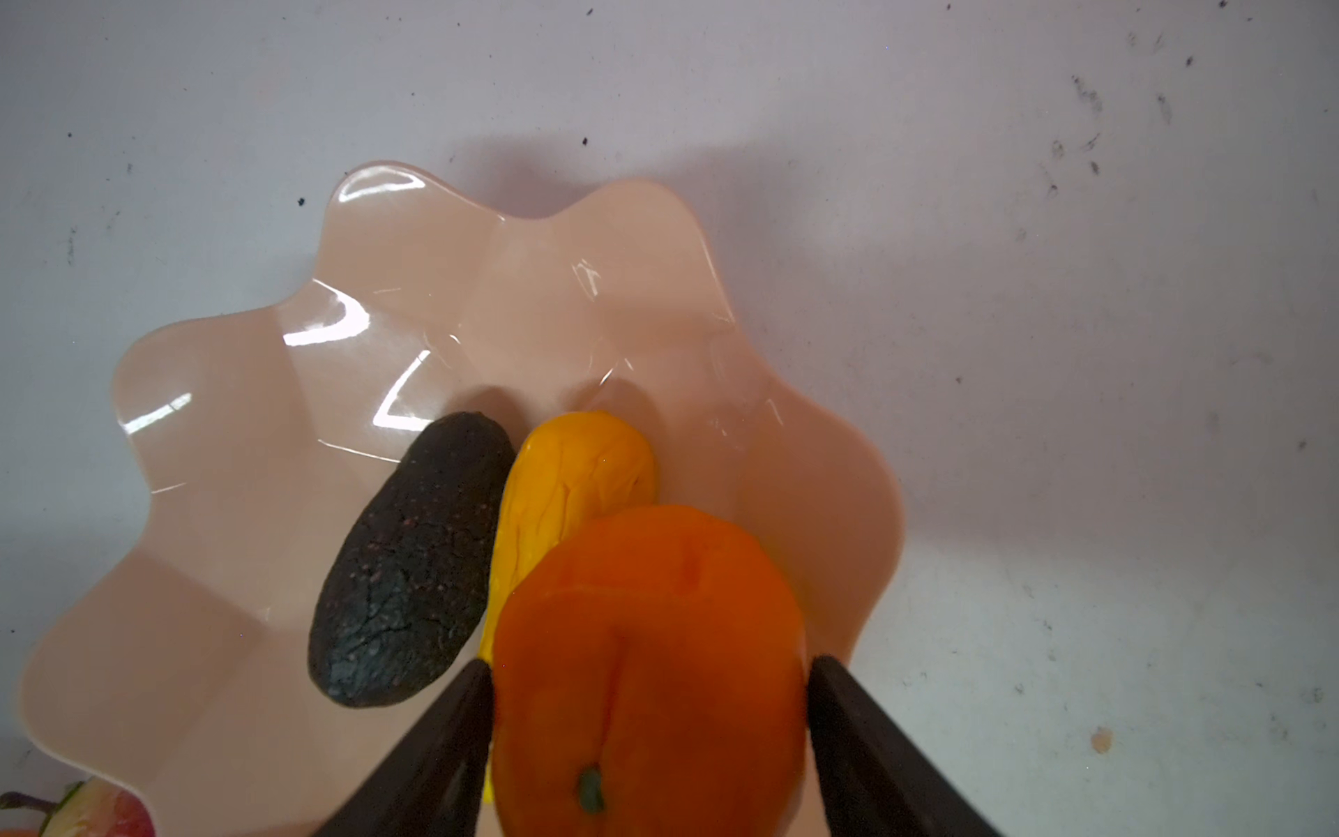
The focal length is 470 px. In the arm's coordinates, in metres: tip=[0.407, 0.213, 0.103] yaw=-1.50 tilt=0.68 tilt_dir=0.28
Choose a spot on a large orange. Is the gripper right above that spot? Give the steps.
Large orange: pixel (634, 751)
Where the gripper would land: (638, 685)
Offset right in the picture ≈ 0.003 m
Offset up in the picture ≈ -0.005 m
Picture right, in the arm's axes = (cos(yaw), sin(yaw)) = (cos(-1.50), sin(-1.50)) = (0.071, -0.997)
Picture up, in the arm's axes = (-sin(yaw), cos(yaw)) = (0.997, 0.071)
Move = offset right × picture right + offset up × picture up = 0.003 × (0.071, -0.997) + (-0.005) × (0.997, 0.071) = (-0.005, -0.003) m
New position = tip + move = (0.407, 0.213) + (-0.005, -0.003) = (0.402, 0.210) m
Length of the move = √((-0.005)² + (-0.003)²) = 0.006 m
Lined up (within 0.02 m)? 0.006 < 0.02, so yes
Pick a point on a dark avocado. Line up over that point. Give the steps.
Dark avocado: pixel (402, 600)
Where the gripper would land: (638, 685)
Offset right in the picture ≈ -0.078 m
Offset up in the picture ≈ 0.008 m
Picture right, in the arm's axes = (cos(yaw), sin(yaw)) = (cos(-1.50), sin(-1.50)) = (0.071, -0.997)
Picture up, in the arm's axes = (-sin(yaw), cos(yaw)) = (0.997, 0.071)
Move = offset right × picture right + offset up × picture up = -0.078 × (0.071, -0.997) + 0.008 × (0.997, 0.071) = (0.002, 0.078) m
New position = tip + move = (0.407, 0.213) + (0.002, 0.078) = (0.409, 0.291) m
Length of the move = √(0.002² + 0.078²) = 0.078 m
Already lined up (within 0.02 m)? 0.078 ≥ 0.02, so no
